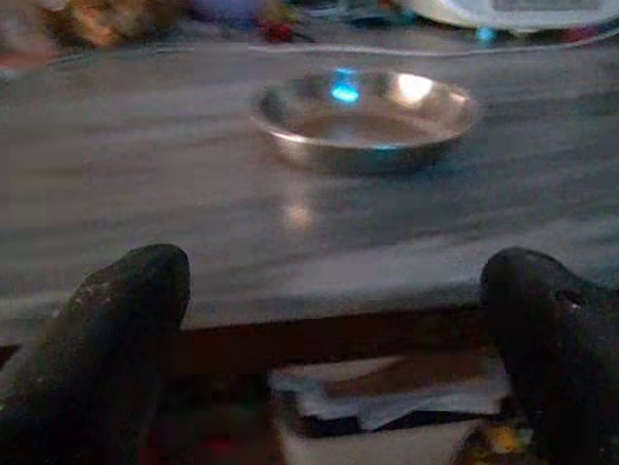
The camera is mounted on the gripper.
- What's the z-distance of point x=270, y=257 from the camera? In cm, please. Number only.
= 20.1
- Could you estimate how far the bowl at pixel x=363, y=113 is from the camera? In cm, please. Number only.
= 32.3
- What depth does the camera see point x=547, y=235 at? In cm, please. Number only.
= 22.3
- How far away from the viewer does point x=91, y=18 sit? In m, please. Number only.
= 0.506
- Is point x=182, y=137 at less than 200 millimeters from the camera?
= Nope.
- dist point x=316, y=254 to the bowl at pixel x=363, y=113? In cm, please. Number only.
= 15.4
